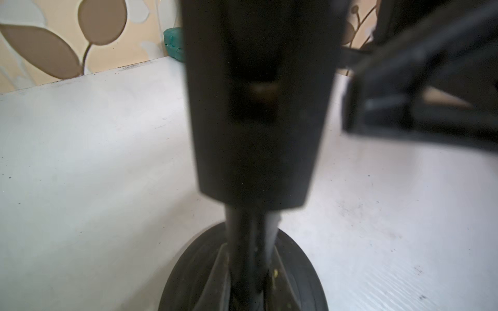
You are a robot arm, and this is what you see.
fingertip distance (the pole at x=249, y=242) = 5 cm
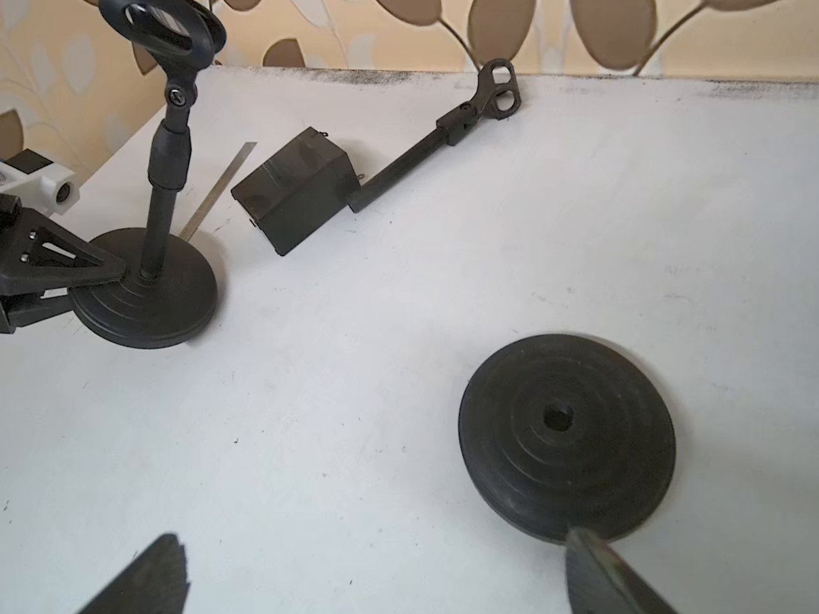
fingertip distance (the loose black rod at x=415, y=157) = 37 cm
